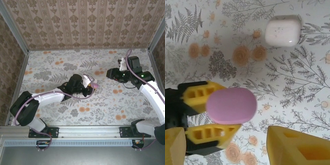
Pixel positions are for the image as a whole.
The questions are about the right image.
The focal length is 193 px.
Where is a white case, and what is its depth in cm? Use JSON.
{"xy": [283, 30], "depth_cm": 30.9}
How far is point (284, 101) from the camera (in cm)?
32.0
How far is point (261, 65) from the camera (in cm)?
35.5
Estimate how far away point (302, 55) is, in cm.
30.7
